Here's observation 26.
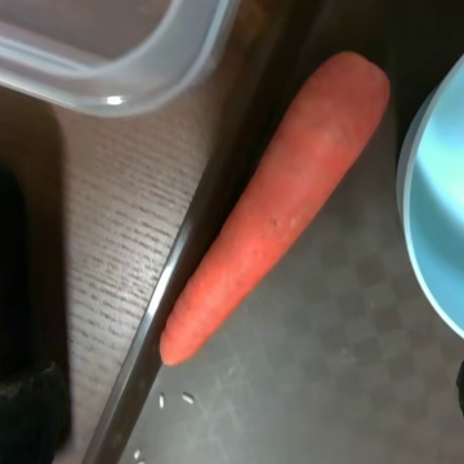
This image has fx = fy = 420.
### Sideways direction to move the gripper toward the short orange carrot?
Right.

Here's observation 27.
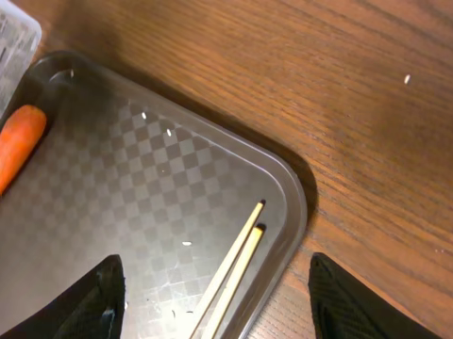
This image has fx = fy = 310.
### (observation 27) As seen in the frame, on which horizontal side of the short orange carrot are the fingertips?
Right.

